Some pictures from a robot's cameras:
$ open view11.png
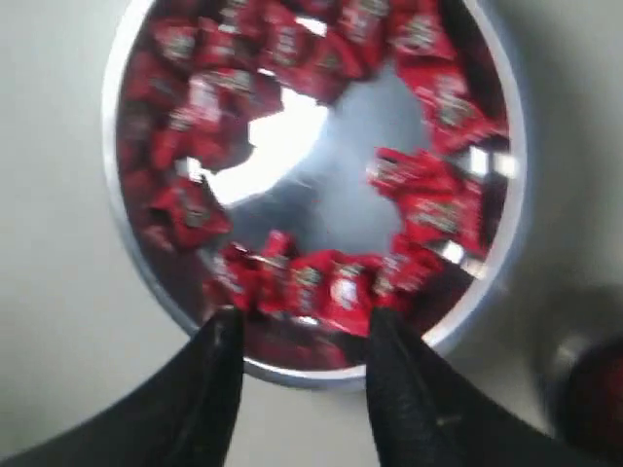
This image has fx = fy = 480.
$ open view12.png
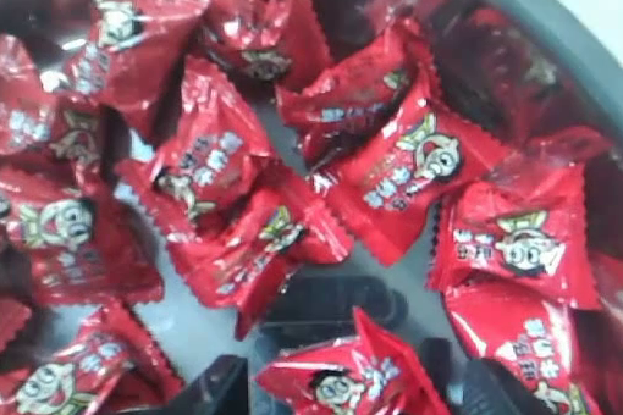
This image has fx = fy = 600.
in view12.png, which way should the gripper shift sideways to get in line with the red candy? Left
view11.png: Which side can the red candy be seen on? Left
